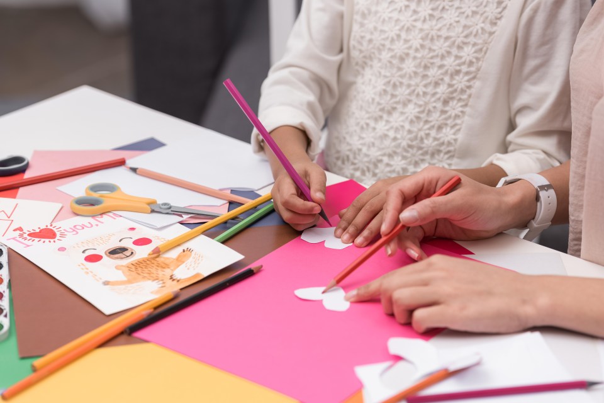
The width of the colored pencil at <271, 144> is 0.007 metres.
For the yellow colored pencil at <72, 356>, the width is 0.008 metres.
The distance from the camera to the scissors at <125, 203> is 0.932 metres.
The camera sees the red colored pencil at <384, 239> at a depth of 0.840 metres.
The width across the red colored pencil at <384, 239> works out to 0.007 metres.
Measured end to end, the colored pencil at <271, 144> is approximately 0.165 metres.
